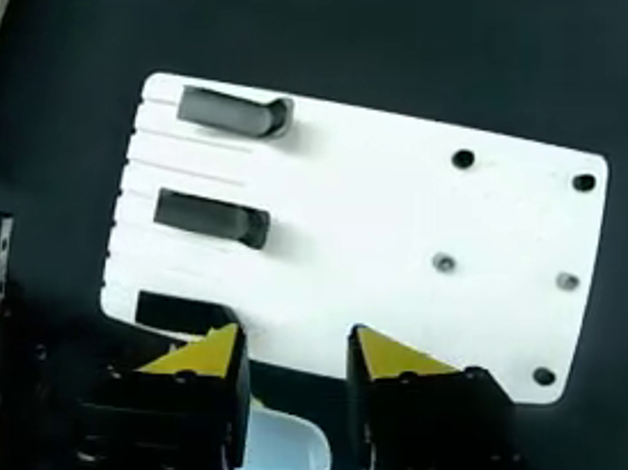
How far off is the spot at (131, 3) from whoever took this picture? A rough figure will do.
29 cm
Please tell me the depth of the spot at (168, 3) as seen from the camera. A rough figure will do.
29 cm
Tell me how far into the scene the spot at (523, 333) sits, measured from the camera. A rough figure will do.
27 cm
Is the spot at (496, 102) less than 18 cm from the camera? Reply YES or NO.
NO
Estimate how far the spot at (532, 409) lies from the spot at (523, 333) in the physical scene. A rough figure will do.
6 cm
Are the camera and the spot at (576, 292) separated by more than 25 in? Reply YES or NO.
NO
